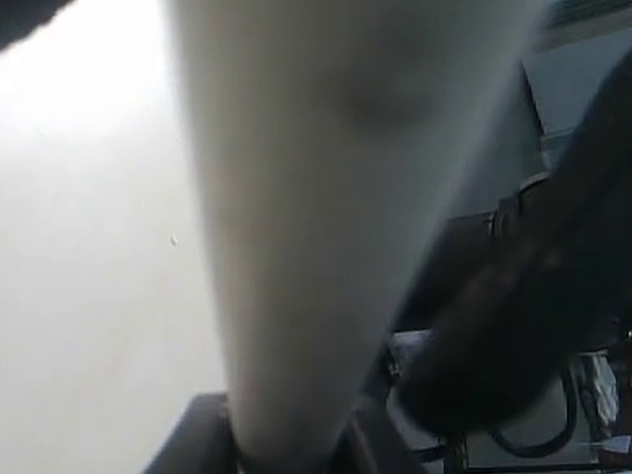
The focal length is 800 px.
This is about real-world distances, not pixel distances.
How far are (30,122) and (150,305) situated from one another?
0.10 m

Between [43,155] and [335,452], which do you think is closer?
[335,452]

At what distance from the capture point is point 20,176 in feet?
0.97

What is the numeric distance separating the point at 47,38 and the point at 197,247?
0.12m

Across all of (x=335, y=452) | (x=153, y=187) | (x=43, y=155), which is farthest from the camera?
(x=153, y=187)

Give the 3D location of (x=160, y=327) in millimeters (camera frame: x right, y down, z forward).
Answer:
(-70, 40, 354)

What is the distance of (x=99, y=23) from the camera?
35.5 cm

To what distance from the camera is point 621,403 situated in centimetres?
445.3

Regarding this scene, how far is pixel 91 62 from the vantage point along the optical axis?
1.133ft

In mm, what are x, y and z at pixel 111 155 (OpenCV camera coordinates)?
(-89, -36, 346)

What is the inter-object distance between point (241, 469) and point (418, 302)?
376 millimetres

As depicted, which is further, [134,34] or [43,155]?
[134,34]

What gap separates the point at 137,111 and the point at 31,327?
122mm

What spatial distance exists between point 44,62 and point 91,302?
0.10m

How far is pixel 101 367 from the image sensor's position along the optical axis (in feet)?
1.04

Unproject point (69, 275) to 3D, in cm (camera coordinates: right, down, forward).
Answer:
(-9.7, 1.5, 31.0)

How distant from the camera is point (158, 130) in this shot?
14.98 inches

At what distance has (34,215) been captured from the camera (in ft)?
0.98

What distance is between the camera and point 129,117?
36.2cm

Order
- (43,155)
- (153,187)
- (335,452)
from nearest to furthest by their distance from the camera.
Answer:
(335,452), (43,155), (153,187)

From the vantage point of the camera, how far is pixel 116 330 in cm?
32.9

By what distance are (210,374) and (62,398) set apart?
9.7 centimetres
